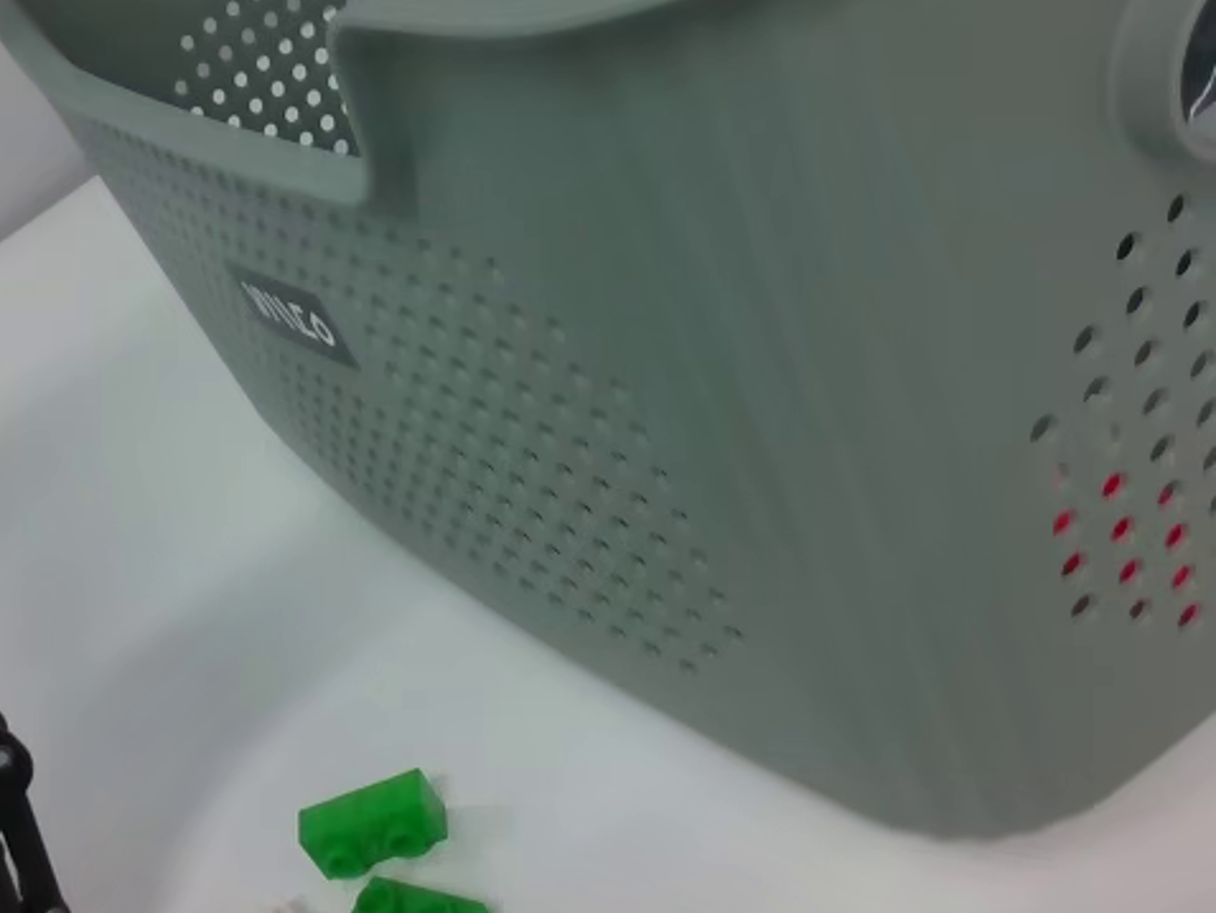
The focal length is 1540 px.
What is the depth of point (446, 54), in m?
0.213
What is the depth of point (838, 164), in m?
0.199
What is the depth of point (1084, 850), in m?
0.295
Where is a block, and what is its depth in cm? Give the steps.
Pixel: (372, 822)
Opposite edges: (307, 852), (443, 802)
Size in the image = √((443 − 307)² + (852 − 802)²) = 145 px
Real size ≈ 3.4 cm
Distance from the camera = focal length × real size ÷ size in the image = 1540 × 3.4 ÷ 145 = 36.1 cm
